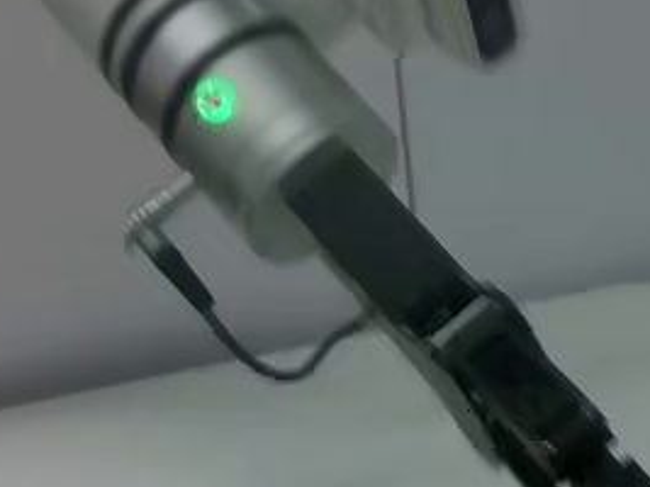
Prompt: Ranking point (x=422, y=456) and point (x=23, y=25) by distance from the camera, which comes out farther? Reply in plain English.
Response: Point (x=23, y=25) is further away.

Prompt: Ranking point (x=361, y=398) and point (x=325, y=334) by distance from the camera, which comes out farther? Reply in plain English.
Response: Point (x=325, y=334) is further away.

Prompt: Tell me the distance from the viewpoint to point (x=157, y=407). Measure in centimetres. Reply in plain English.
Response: 82.7 cm.

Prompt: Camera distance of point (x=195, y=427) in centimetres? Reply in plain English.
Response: Around 78.7 cm.

